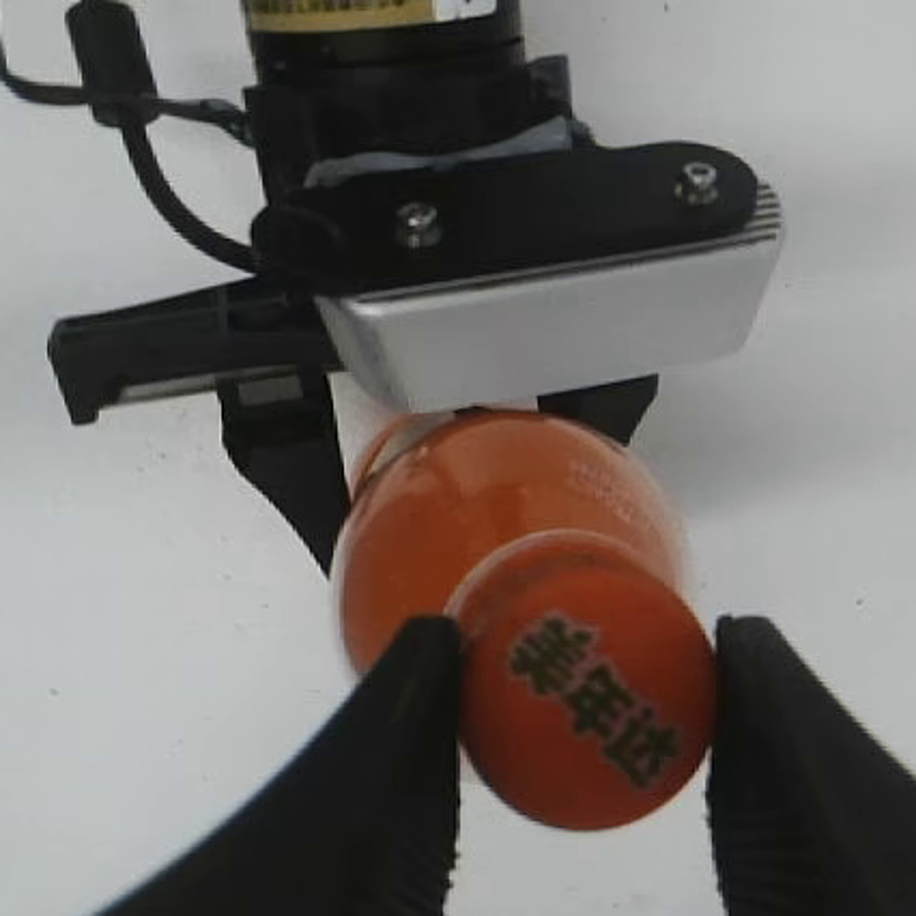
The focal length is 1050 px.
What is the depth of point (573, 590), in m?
0.114
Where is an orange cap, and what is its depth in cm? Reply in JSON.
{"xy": [588, 689], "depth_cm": 11.1}
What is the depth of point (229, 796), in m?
0.344
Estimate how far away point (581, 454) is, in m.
0.173
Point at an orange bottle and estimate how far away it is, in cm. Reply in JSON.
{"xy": [545, 506], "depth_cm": 16.1}
